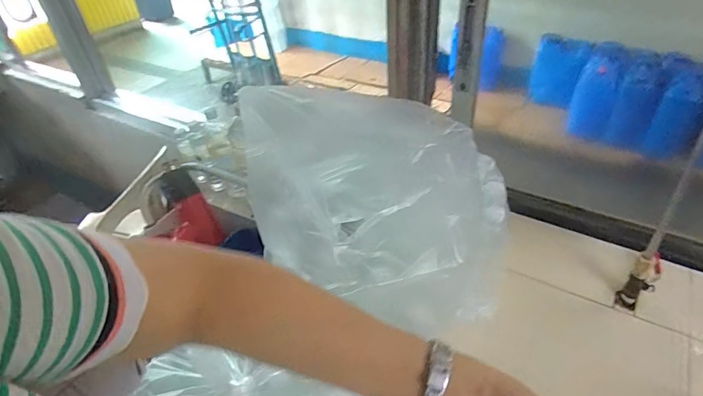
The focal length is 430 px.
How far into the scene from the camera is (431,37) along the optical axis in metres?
0.856

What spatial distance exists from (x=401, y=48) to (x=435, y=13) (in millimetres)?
92

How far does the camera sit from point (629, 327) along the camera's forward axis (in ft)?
2.311

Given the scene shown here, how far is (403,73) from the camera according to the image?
0.867 meters

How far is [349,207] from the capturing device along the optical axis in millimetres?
630

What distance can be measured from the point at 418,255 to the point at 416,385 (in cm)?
18.5

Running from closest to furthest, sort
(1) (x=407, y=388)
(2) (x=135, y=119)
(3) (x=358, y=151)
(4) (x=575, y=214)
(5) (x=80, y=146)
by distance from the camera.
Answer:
1. (1) (x=407, y=388)
2. (3) (x=358, y=151)
3. (4) (x=575, y=214)
4. (2) (x=135, y=119)
5. (5) (x=80, y=146)

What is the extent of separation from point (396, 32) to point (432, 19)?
8.3cm

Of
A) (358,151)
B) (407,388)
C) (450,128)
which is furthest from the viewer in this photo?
(358,151)

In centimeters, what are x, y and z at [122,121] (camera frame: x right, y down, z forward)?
(-86.8, -29.3, 167.0)

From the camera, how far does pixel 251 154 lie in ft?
1.735

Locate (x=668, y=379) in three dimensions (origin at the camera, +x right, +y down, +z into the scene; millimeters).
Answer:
(500, 285, 643)

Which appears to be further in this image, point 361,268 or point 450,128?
point 361,268

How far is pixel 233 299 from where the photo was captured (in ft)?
1.066

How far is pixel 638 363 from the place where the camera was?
0.672m

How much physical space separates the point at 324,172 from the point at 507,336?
45.0 cm

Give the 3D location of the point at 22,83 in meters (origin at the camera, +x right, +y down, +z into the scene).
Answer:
(-1.436, -0.504, 1.945)

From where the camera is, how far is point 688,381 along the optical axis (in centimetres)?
63.3

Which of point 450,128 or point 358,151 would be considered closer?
point 450,128

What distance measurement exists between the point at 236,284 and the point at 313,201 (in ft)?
0.876

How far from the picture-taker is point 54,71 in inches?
73.35

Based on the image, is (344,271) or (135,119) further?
(135,119)

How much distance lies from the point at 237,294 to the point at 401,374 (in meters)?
0.135
